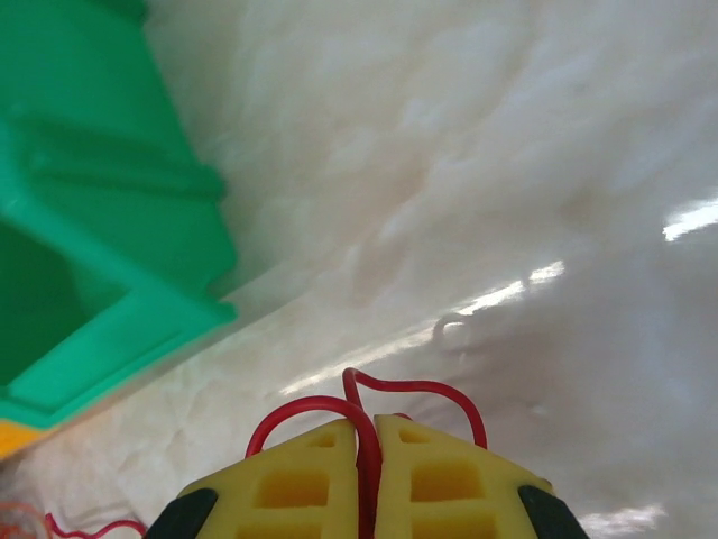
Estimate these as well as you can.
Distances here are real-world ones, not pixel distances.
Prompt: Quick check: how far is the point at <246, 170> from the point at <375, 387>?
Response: roughly 9.5 cm

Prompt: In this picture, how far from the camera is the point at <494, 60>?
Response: Close to 12.7 cm.

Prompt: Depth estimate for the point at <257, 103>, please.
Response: Depth: 16.7 cm.

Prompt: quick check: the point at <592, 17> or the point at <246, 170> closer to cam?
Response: I'd say the point at <592, 17>.

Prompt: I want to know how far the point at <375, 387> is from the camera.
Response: I'd say 15.1 cm.

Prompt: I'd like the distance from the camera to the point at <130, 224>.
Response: That's 12.8 cm.

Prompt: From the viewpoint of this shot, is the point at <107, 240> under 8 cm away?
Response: no

